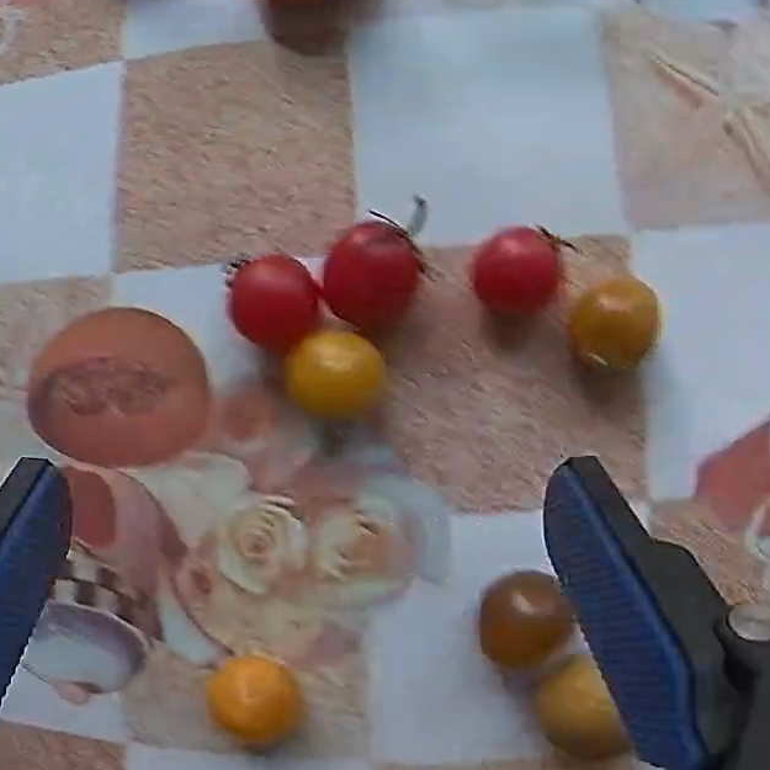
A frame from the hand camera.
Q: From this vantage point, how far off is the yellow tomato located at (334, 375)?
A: From the viewpoint of this photo, the yellow tomato located at (334, 375) is 16.4 cm away.
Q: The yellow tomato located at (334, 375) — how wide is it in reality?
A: Side to side, the width of the yellow tomato located at (334, 375) is about 2.2 cm.
